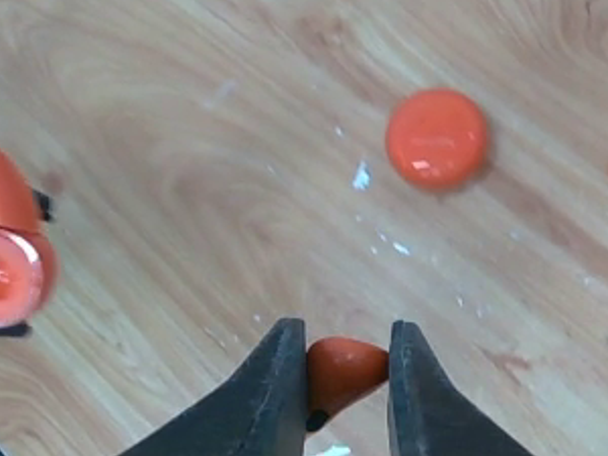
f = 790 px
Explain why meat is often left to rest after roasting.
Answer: Resting helps the meat keep more of its juices when it is cut.
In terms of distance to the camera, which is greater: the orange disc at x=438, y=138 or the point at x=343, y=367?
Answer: orange disc
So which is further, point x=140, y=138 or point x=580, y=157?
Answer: point x=140, y=138
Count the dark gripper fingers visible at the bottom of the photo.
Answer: Two fingers
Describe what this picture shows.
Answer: A gripper with dark fingers has a red-orange object between its tips above a wood-grain surface, with a round red-orange disc at the upper right and another red-orange item partly visible at the left edge.
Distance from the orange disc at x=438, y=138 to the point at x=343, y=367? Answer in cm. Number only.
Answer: 23.8
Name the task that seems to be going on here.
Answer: Picking up or placing small objects
